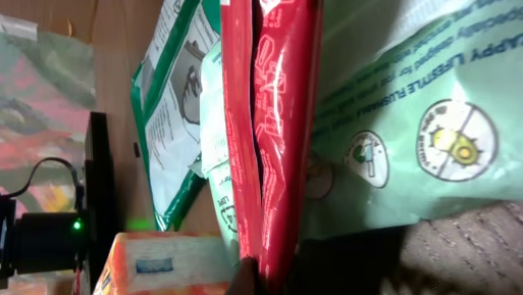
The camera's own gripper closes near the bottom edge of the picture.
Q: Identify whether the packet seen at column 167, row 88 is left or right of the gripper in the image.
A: From what I can see, left.
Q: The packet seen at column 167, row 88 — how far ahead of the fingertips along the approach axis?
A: Something like 11.6 cm.
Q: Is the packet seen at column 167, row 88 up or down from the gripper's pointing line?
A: Go up.
